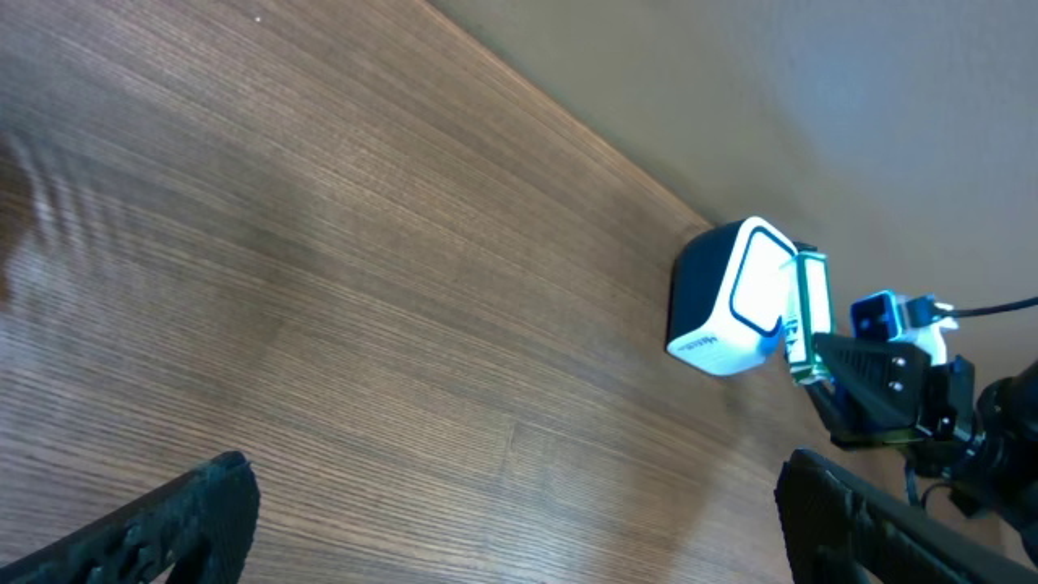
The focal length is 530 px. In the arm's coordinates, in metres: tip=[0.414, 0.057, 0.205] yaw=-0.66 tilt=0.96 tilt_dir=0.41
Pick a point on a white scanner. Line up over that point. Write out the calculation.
White scanner: at (733, 300)
Where the gripper would land: (273, 478)
Gap right in the picture ≈ 0.319 m
Gap up in the picture ≈ 0.141 m
Picture right, in the arm's axes = (cos(yaw), sin(yaw)) = (cos(-0.66), sin(-0.66)) = (0.790, -0.613)
Picture up, in the arm's axes = (-sin(yaw), cos(yaw)) = (0.613, 0.790)
Move = gap right * picture right + gap up * picture up = 0.319 * (0.790, -0.613) + 0.141 * (0.613, 0.790) = (0.338, -0.084) m
New position = tip + move = (0.414, 0.057) + (0.338, -0.084) = (0.752, -0.027) m
Length of the move = sqrt(0.338^2 + (-0.084)^2) = 0.348 m
Lined up before moving (within 0.02 m)? 0.348 >= 0.02, so no
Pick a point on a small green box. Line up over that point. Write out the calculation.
Small green box: at (810, 305)
Where the gripper would land: (273, 478)
Gap right in the picture ≈ 0.349 m
Gap up in the picture ≈ 0.131 m
Picture right, in the arm's axes = (cos(yaw), sin(yaw)) = (cos(-0.66), sin(-0.66)) = (0.790, -0.613)
Picture up, in the arm's axes = (-sin(yaw), cos(yaw)) = (0.613, 0.790)
Move = gap right * picture right + gap up * picture up = 0.349 * (0.790, -0.613) + 0.131 * (0.613, 0.790) = (0.356, -0.110) m
New position = tip + move = (0.414, 0.057) + (0.356, -0.110) = (0.770, -0.053) m
Length of the move = sqrt(0.356^2 + (-0.110)^2) = 0.373 m
Lined up before moving (within 0.02 m)? 0.373 >= 0.02, so no
